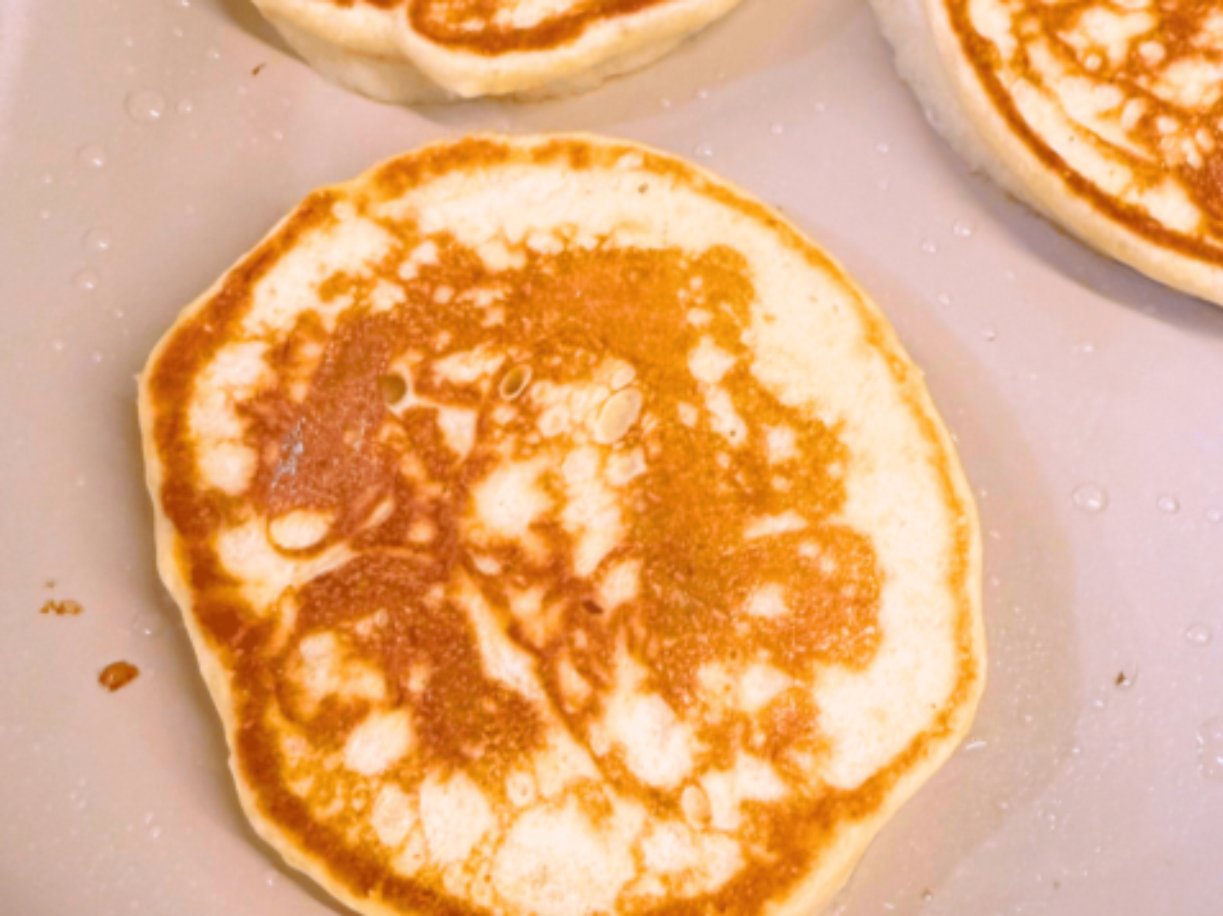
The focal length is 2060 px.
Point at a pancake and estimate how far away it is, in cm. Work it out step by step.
Position in the image: (565, 563)
Edges: (306, 201), (811, 909)
Apparent size = sqrt((811 - 306)^2 + (909 - 201)^2) = 870 px
Physical size: about 9.8 cm
Depth = focal length * physical size / apparent size = 2060 * 9.8 / 870 = 23.2 cm
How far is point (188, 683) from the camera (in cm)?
23.3
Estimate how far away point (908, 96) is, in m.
0.270
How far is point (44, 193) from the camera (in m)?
0.251
